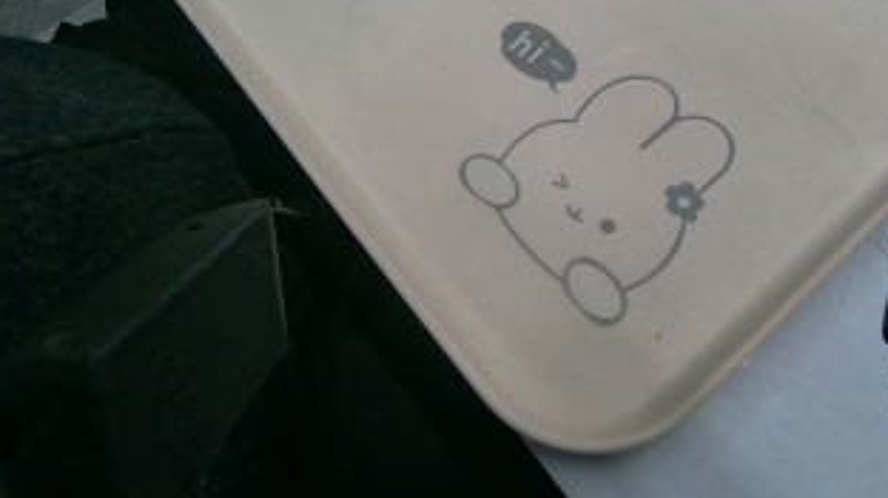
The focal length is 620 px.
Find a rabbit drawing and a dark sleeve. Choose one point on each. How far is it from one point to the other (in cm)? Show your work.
Rabbit drawing: at (601, 186), depth ≈ 18.7 cm
Dark sleeve: at (52, 155), depth ≈ 18.7 cm
Difference across the image ≈ 16.7 cm
Depth difference = 18.7 − 18.7 = 0.0 cm
Straight-line distance = √(difference across the image² + depth difference²) = √(16.7² + 0.0²) = 16.7 cm
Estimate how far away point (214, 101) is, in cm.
23.9
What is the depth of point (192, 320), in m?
0.07
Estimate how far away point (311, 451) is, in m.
0.17
